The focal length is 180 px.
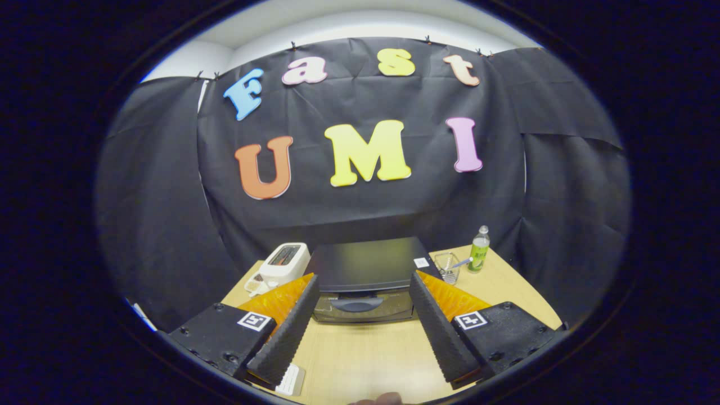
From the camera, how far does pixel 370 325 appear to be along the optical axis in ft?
1.268

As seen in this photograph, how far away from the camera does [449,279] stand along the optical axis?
0.502 m

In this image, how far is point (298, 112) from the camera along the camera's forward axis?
0.699 m

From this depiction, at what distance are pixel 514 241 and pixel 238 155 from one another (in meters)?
1.709

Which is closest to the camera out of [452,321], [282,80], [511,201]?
[452,321]

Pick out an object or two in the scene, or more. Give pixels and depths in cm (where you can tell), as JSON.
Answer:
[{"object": "closed toaster oven", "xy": [366, 279], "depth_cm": 36.2}, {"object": "table", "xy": [360, 354]}]

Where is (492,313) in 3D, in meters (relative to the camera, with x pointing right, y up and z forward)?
(0.067, -0.066, 0.059)

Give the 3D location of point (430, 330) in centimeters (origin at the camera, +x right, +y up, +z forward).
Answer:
(4.0, -8.9, 8.0)

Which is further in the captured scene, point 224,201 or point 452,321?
point 224,201

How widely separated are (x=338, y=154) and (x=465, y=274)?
75.2cm

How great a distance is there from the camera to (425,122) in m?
0.729

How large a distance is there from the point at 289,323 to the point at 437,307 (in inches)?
3.40

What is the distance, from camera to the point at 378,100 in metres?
0.702

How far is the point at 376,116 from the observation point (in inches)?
28.44

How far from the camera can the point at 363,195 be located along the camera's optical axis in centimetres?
79.0

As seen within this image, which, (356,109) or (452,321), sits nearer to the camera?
(452,321)

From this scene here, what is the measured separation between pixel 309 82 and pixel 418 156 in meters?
0.688

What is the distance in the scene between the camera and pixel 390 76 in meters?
0.660
